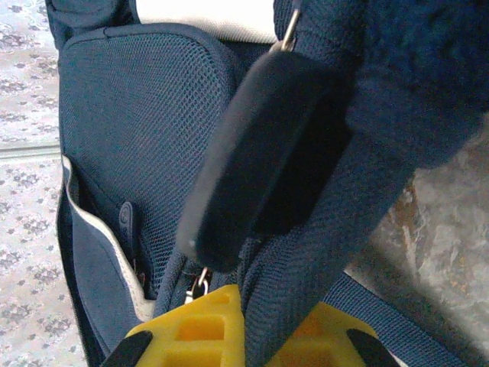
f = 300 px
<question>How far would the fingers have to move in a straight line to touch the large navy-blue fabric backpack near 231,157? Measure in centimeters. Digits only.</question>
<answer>6.0</answer>
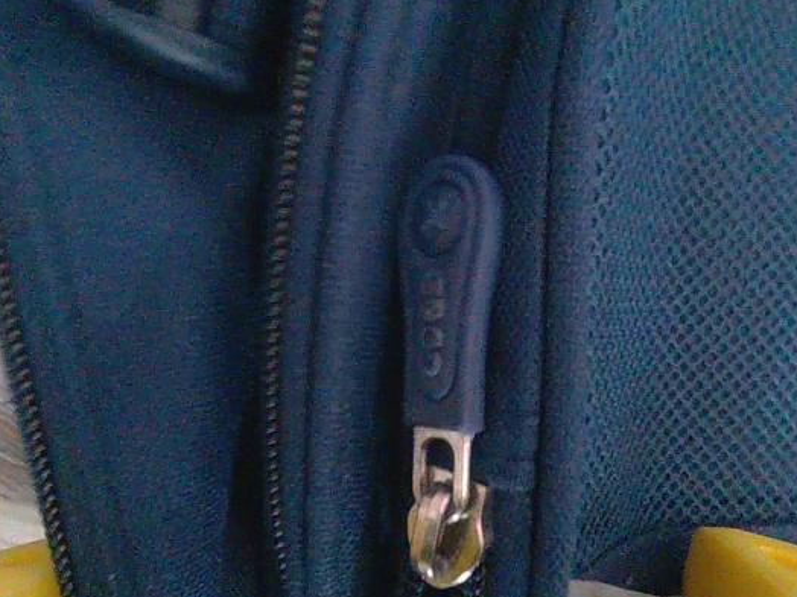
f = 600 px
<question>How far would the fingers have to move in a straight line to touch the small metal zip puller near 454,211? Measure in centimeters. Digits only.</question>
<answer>5.5</answer>
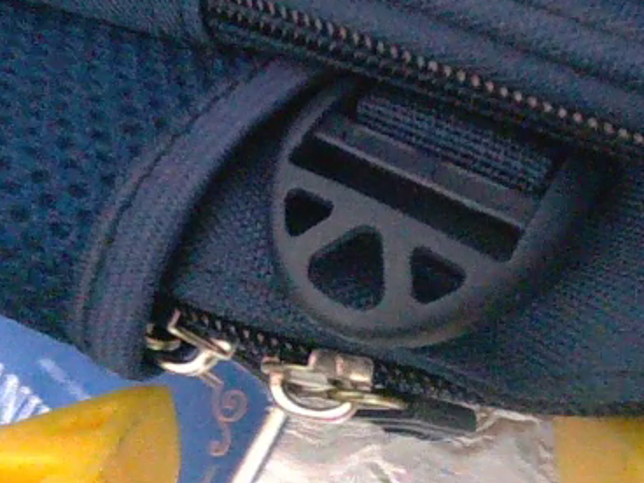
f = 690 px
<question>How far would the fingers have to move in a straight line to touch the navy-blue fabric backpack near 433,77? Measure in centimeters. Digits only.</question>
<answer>4.9</answer>
